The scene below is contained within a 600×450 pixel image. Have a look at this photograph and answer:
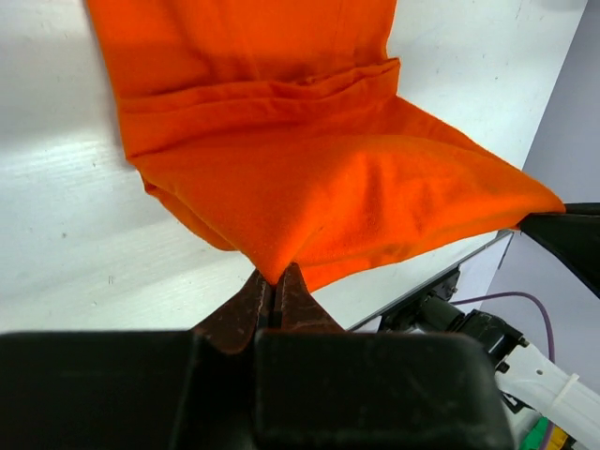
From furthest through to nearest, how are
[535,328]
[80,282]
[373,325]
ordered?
[535,328] → [373,325] → [80,282]

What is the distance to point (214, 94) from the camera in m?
0.215

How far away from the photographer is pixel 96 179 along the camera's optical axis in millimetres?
210

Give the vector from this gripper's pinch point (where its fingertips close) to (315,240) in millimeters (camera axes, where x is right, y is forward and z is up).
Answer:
(15, 1, 12)

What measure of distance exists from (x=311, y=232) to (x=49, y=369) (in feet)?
0.382

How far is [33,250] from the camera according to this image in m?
0.206

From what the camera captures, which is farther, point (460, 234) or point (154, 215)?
point (154, 215)

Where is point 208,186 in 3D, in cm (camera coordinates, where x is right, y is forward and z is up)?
(-3.8, 16.8, 1.9)

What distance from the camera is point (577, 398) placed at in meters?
0.428

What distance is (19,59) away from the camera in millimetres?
166

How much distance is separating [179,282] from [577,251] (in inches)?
10.44

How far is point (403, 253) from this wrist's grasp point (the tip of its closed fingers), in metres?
0.071

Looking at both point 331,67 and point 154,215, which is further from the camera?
point 331,67

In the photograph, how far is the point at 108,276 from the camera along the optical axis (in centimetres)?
24.2

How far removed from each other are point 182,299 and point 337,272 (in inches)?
6.49

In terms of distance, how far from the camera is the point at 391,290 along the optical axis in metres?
0.516

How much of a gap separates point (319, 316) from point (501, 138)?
1.755 ft

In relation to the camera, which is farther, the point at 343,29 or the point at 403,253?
the point at 343,29

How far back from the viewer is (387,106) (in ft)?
0.978

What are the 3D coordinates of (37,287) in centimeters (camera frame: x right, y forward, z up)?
(-15.2, 21.7, -3.5)

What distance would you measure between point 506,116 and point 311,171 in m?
0.454

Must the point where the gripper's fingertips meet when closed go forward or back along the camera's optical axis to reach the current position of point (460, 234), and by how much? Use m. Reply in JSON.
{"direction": "forward", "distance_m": 0.050}

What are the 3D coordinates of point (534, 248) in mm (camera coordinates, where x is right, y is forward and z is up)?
(474, 715, -40)

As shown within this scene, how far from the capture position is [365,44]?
0.913ft

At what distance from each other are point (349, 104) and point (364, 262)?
155 mm

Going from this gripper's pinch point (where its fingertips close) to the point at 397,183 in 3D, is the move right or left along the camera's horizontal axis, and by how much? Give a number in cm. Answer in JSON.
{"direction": "right", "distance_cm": 5.5}

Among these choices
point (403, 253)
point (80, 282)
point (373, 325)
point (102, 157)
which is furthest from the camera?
point (373, 325)
